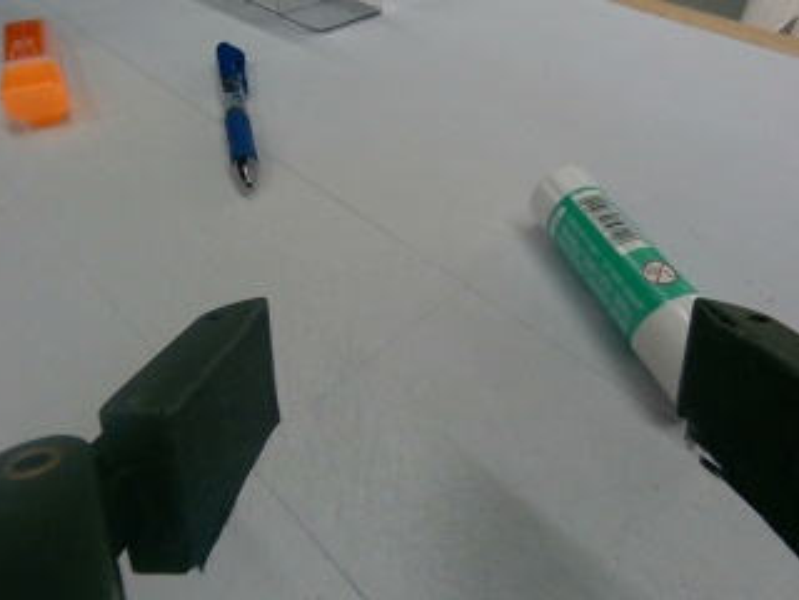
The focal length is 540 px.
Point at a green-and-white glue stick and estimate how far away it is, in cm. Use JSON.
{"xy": [640, 288], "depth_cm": 16.3}
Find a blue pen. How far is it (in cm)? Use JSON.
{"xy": [228, 56], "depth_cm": 30.0}
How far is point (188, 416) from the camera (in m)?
0.067
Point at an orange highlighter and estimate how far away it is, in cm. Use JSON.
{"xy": [33, 93], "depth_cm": 25.4}
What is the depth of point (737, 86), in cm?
30.5
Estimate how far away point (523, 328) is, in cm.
18.1
